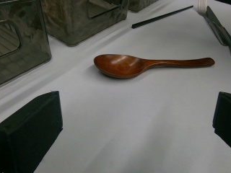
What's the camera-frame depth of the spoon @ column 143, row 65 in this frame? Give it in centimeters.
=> 20.5 cm.
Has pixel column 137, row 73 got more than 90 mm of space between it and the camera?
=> Yep.
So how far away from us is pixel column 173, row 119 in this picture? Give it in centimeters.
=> 16.6 cm.
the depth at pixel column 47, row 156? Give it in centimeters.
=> 13.1 cm.
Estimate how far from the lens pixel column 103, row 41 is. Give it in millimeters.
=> 252 mm.
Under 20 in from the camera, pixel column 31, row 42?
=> Yep.
